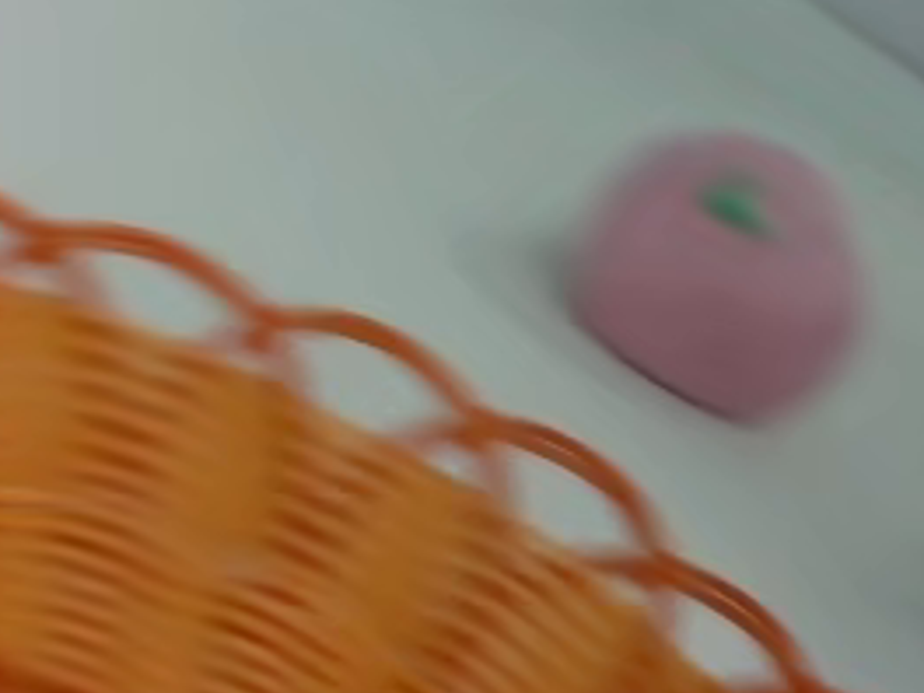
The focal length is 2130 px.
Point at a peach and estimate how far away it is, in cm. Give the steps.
Location: (719, 278)
Endpoints: (610, 179), (845, 367)
Size in pixels = √((845 - 610)² + (367 - 179)²) = 301 px
True size ≈ 6.4 cm
Distance = focal length × true size / size in pixels = 2130 × 6.4 / 301 = 45.3 cm
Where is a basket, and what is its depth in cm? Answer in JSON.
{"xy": [208, 638], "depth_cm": 27.6}
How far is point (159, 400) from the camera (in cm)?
29.6
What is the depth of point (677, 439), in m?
0.429
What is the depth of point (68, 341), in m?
0.288
